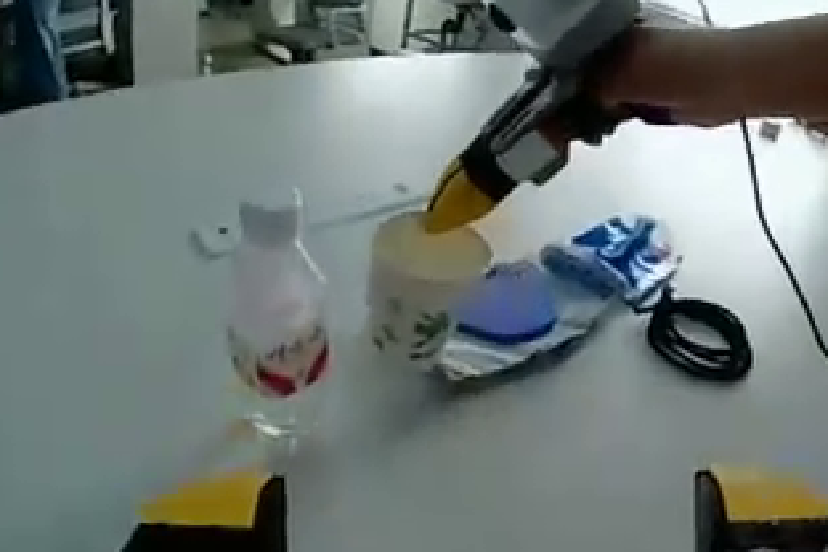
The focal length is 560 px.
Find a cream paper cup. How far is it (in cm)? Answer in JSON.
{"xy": [412, 298], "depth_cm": 30.4}
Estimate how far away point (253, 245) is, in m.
0.261
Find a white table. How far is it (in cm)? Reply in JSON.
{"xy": [25, 319], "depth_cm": 35.5}
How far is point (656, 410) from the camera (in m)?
0.423
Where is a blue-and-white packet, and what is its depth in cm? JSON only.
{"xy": [540, 311], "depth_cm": 49.1}
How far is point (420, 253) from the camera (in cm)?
31.8
